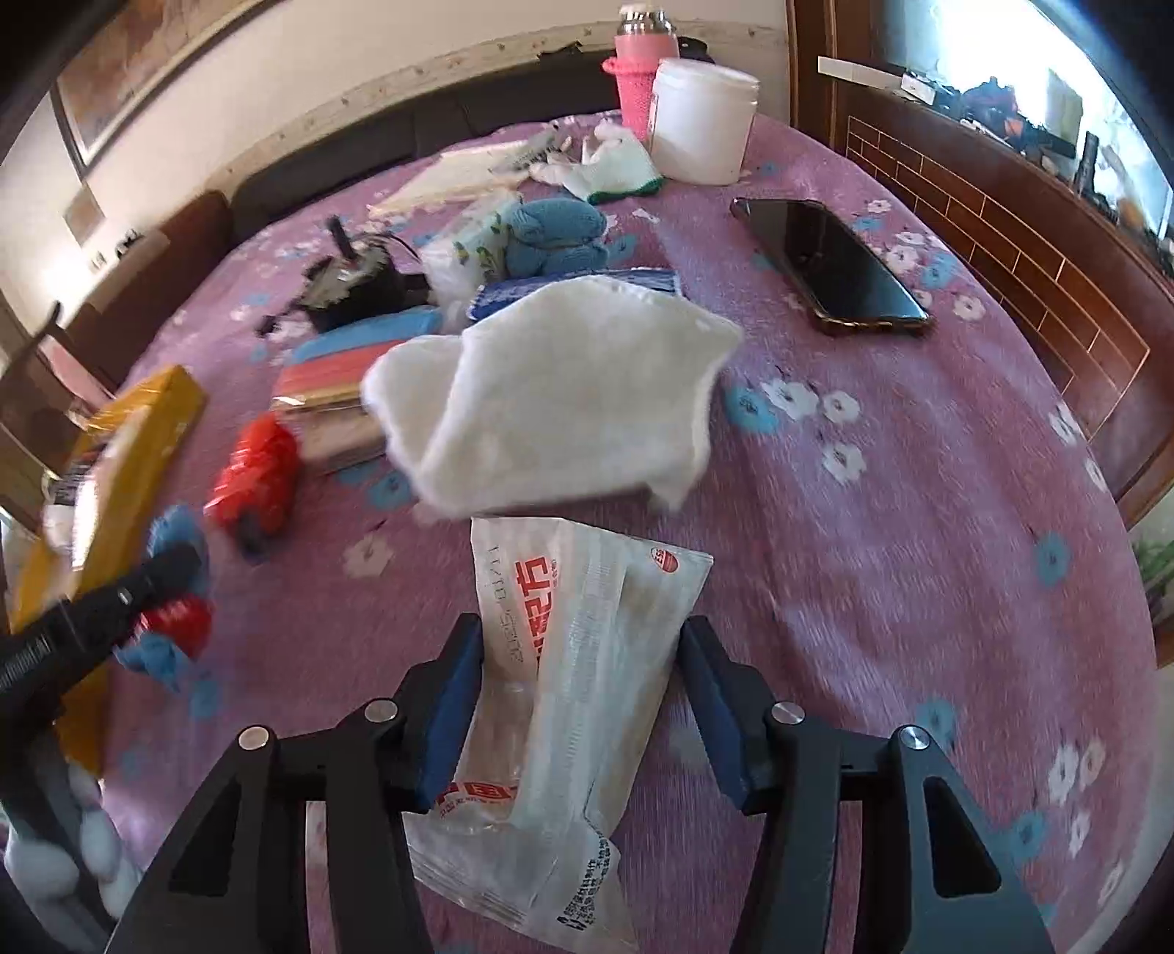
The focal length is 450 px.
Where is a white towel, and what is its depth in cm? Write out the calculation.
Pixel: (580, 392)
Edge pixels: (548, 286), (558, 500)
Apparent size = √((558 - 548)² + (500 - 286)²) = 214 px
Physical size ≈ 6.1 cm
Depth = focal length · physical size / apparent size = 450 · 6.1 / 214 = 12.8 cm
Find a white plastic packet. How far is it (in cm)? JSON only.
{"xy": [515, 846], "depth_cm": 8.0}
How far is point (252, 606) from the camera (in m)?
0.158
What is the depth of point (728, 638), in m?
0.127
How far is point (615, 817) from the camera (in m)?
0.100
